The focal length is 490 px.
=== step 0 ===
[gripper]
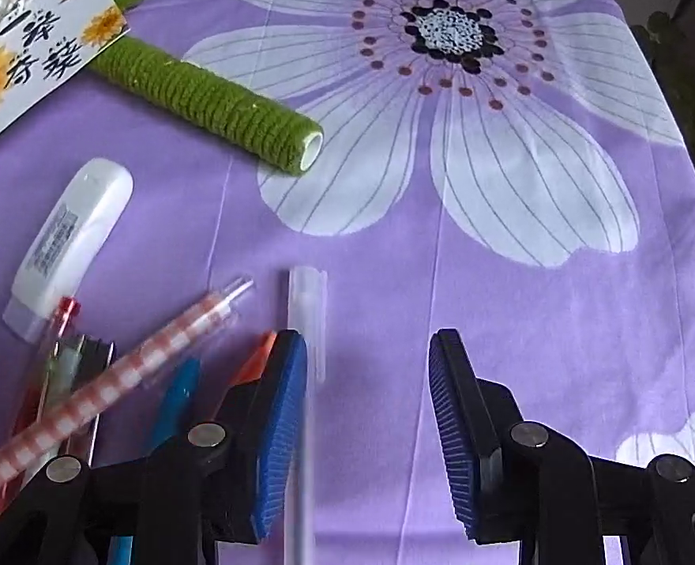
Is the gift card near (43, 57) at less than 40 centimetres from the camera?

Yes

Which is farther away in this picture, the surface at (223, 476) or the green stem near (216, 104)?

Comparing the green stem near (216, 104) and the surface at (223, 476), the more distant object is the green stem near (216, 104).

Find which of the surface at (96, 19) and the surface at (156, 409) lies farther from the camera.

Depth comparison of the surface at (96, 19) and the surface at (156, 409): the farther is the surface at (96, 19).

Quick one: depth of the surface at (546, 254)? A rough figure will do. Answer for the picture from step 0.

The camera sees the surface at (546, 254) at a depth of 17 centimetres.

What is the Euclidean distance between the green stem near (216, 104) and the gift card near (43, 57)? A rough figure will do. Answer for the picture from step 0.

The distance separating the green stem near (216, 104) and the gift card near (43, 57) is roughly 11 centimetres.

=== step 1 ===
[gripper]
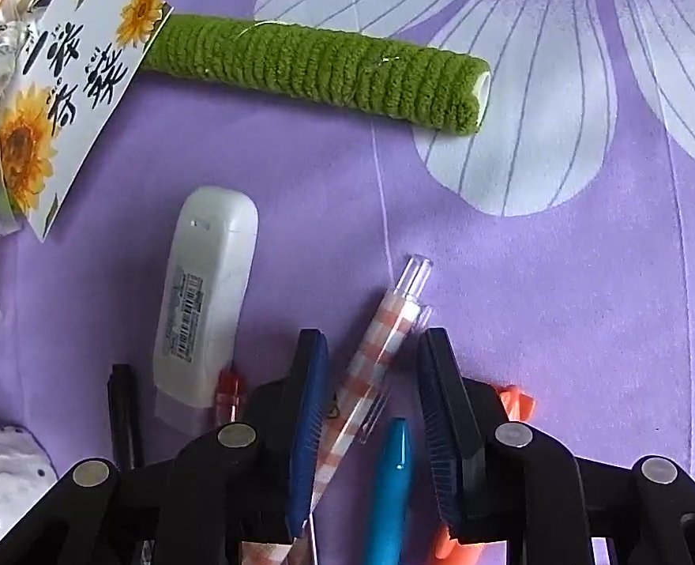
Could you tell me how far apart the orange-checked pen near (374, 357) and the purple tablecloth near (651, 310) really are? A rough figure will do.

The orange-checked pen near (374, 357) and the purple tablecloth near (651, 310) are 7 centimetres apart.

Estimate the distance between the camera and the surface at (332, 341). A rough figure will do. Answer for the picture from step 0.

The photo places the surface at (332, 341) at a depth of 16 centimetres.

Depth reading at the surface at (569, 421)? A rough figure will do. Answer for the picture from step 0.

Along the camera's viewing axis, the surface at (569, 421) is 14 centimetres out.

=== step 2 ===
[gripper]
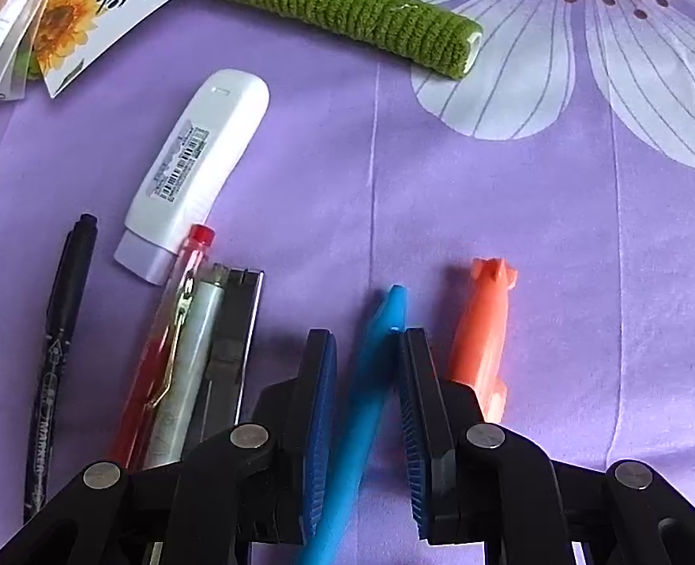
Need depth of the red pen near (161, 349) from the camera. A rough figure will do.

The red pen near (161, 349) sits 14 centimetres from the camera.

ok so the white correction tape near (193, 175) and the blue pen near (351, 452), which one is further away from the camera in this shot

Seen from the camera, of the white correction tape near (193, 175) and the blue pen near (351, 452) the further one is the white correction tape.

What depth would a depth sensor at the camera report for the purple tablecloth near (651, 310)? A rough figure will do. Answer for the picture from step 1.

From where the picture was taken, the purple tablecloth near (651, 310) is about 11 centimetres away.

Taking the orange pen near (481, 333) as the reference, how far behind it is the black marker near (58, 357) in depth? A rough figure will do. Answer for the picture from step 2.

Subtracting the depth of the orange pen near (481, 333) from that of the black marker near (58, 357) gives 3 centimetres.

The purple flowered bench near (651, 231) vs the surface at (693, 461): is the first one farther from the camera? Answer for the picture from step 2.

Yes

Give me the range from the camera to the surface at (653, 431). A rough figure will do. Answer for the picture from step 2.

Along the camera's viewing axis, the surface at (653, 431) is 11 centimetres out.

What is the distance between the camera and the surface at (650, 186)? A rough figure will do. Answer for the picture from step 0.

The camera sees the surface at (650, 186) at a depth of 17 centimetres.

